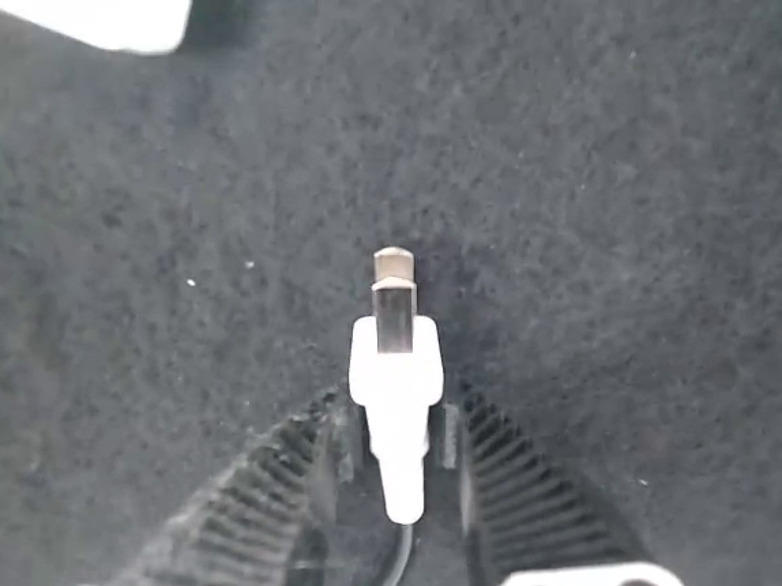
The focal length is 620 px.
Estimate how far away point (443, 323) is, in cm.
11.1
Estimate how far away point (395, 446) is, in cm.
10.7
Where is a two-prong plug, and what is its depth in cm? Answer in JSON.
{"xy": [394, 369], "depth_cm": 10.0}
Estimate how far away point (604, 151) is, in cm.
10.3
